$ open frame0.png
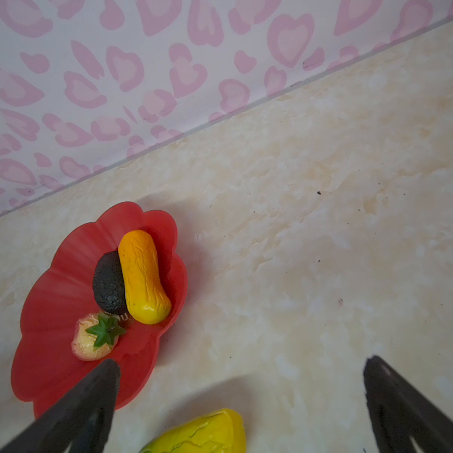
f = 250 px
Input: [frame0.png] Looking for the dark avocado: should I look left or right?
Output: Left
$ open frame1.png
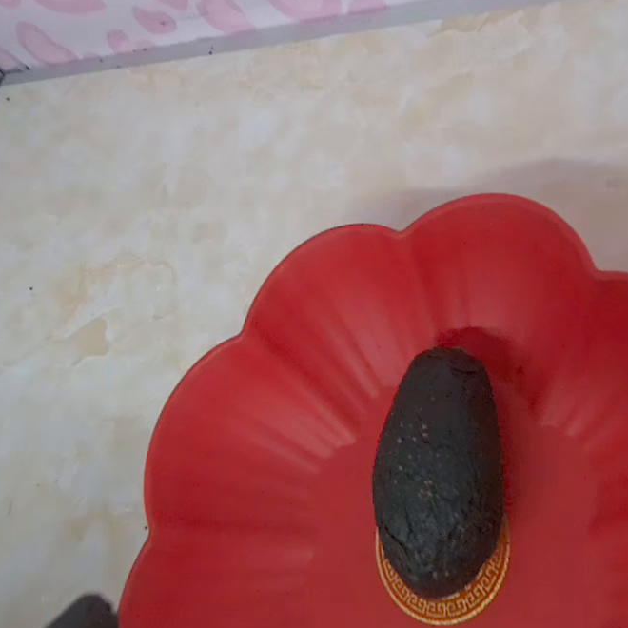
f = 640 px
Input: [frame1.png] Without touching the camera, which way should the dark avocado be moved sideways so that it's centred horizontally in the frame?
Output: Left
